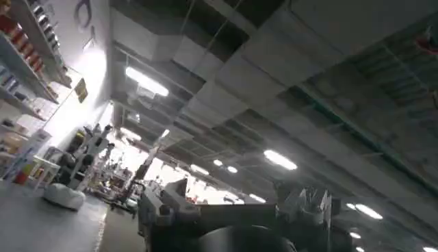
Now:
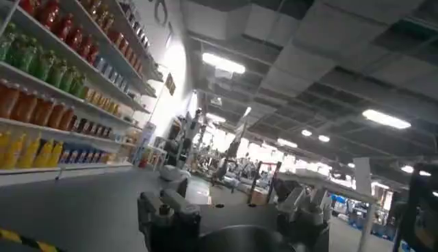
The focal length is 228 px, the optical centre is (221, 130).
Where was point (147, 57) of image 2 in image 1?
[53, 58]
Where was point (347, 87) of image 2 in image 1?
[255, 128]
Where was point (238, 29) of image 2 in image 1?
[167, 53]
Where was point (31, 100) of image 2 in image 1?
out of view
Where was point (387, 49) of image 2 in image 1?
[285, 104]
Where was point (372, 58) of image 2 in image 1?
[275, 109]
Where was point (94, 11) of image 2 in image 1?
out of view
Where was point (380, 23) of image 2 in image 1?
[281, 84]
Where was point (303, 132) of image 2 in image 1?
[215, 161]
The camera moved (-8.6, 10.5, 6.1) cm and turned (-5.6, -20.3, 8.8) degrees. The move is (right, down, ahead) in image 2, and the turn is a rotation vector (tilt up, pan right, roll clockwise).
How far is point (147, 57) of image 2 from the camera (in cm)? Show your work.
In image 1: (53, 58)
Lens distortion: small
Without the rotation = (53, 58) rotated by (5.6, 20.3, -8.8) degrees = (144, 65)
Disparity in y = 65 - 57 = 8 px, too small to triangulate
Estimated depth ~ 354.1 cm
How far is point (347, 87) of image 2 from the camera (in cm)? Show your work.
In image 1: (255, 128)
Lens distortion: small
Without the rotation = (255, 128) rotated by (5.6, 20.3, -8.8) degrees = (344, 91)
Disparity in y = 91 - 87 = 4 px, too small to triangulate
Estimated depth ~ 579.0 cm
